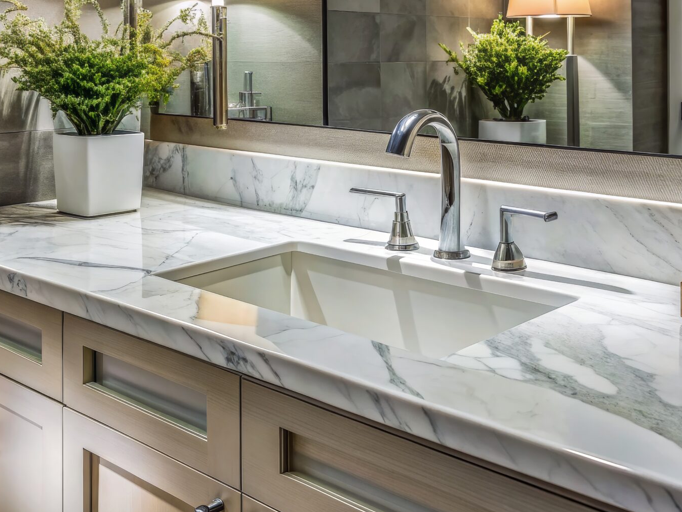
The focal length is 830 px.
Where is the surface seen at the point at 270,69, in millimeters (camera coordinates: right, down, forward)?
(-157, -419, 1897)

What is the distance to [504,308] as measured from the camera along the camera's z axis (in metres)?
1.26

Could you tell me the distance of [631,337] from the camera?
98 cm

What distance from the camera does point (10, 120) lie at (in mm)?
2075

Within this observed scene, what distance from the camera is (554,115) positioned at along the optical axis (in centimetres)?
133

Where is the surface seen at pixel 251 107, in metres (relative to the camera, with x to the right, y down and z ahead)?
(-0.20, -0.34, 1.96)

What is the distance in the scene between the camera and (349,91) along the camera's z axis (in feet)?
5.57

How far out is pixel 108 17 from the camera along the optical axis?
219 cm

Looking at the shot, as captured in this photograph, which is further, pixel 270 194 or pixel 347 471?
pixel 270 194

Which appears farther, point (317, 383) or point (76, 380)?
point (76, 380)

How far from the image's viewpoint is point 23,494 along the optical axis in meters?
1.50

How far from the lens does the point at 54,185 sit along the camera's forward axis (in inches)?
83.0

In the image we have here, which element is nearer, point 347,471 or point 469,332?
point 347,471

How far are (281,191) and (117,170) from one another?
360mm

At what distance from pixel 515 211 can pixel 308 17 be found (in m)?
0.75

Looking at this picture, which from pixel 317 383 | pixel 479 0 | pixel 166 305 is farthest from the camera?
pixel 479 0

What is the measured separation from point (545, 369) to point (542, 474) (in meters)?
0.20

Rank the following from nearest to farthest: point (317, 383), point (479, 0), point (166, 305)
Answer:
point (317, 383) < point (166, 305) < point (479, 0)

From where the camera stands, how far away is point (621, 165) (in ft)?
4.13

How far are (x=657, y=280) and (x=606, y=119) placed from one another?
259mm

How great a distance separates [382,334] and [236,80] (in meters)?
0.83

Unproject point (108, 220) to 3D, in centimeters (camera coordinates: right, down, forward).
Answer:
(-50, -8, 184)

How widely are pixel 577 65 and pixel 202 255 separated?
712mm
